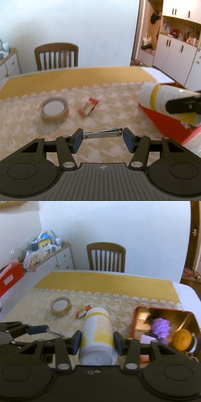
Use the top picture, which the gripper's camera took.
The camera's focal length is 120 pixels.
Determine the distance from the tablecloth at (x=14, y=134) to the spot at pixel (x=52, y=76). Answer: 28.1cm
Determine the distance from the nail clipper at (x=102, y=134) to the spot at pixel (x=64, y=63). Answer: 102.0cm
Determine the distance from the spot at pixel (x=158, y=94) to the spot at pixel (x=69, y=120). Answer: 20.2cm
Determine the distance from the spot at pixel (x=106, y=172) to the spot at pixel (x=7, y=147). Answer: 25.6cm
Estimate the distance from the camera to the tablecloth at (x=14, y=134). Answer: 21.0cm
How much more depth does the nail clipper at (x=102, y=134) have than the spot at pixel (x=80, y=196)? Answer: 11.2cm
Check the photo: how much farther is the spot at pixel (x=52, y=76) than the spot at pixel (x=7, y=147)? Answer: 25.0cm
